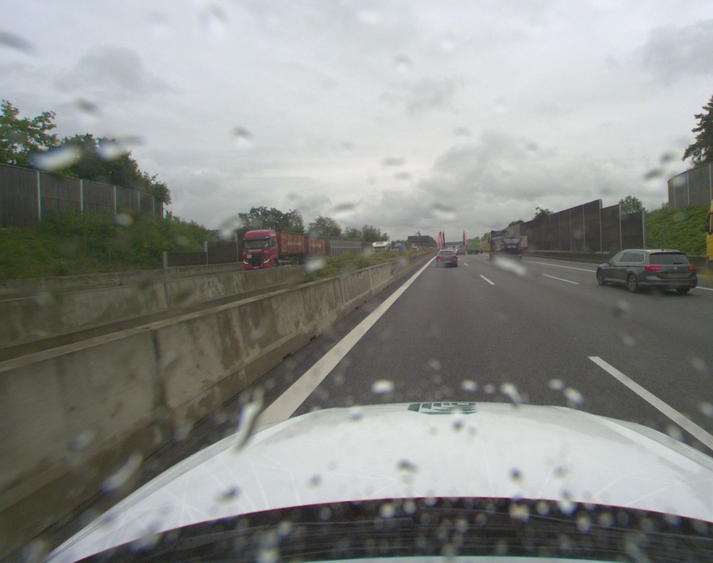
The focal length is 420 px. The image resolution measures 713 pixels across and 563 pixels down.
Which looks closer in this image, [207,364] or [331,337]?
[207,364]

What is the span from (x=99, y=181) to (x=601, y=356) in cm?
5319

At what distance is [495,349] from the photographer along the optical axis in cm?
597

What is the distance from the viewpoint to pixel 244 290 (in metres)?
14.2

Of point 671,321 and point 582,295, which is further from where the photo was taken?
point 582,295

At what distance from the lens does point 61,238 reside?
39301 millimetres

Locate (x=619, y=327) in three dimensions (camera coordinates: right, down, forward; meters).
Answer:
(4.89, 0.88, 7.02)

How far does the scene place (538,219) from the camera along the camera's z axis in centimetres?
6436

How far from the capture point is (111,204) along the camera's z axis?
47.6 metres

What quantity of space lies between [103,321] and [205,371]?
5490mm

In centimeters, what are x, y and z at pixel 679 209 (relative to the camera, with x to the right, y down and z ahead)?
(3335, -713, 3695)

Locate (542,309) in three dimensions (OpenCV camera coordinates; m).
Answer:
(4.49, 0.69, 9.39)

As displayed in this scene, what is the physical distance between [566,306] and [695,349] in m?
4.59

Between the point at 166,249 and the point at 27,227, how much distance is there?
9.99m

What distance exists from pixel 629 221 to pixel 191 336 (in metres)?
37.4

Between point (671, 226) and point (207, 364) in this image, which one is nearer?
point (207, 364)

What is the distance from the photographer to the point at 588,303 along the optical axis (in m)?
10.0

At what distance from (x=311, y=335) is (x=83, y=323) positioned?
13.7 ft

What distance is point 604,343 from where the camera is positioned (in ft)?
19.7

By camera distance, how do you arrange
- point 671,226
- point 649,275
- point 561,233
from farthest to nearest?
point 561,233 > point 671,226 > point 649,275

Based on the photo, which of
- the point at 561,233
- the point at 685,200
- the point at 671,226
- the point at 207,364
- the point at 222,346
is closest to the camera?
the point at 207,364

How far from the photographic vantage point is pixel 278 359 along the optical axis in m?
5.92

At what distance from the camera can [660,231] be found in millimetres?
33777
